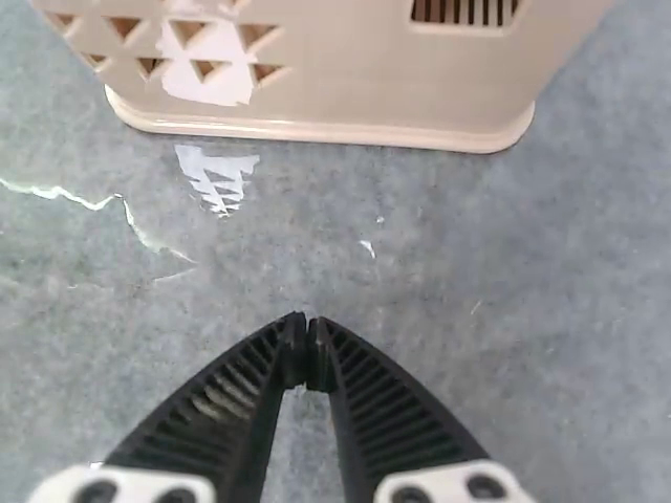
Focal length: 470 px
**Question:** How far does the spot at pixel (x=379, y=140) lie from the point of view of this shot? Answer in a sentence.
**Answer:** The camera is 0.163 meters from the spot at pixel (x=379, y=140).

**Question:** The basket seen at (x=314, y=64) vs the spot at pixel (x=575, y=19): is the first one farther from the camera?
**Answer:** yes

**Question:** Tell me the distance from the viewpoint to the spot at pixel (x=148, y=190). Answer in a sentence.
**Answer:** Its depth is about 0.166 meters.

**Question:** Please estimate how far the spot at pixel (x=327, y=62) lies from the basket seen at (x=314, y=64). Tell me briefly.
**Answer:** Approximately 0.004 meters.

**Question:** Could you figure out which of the spot at pixel (x=436, y=484) and the spot at pixel (x=327, y=62) is farther away? Answer in a sentence.
**Answer:** The spot at pixel (x=327, y=62) is farther.

**Question:** Which sits further from the lens, the spot at pixel (x=204, y=463) or the spot at pixel (x=191, y=86)? Answer in a sentence.
**Answer:** I'd go with the spot at pixel (x=191, y=86).

**Question:** I need the actual distance from the spot at pixel (x=436, y=484) to the spot at pixel (x=204, y=463), not the on-screen one. Tell me briefly.
**Answer:** approx 0.038 meters

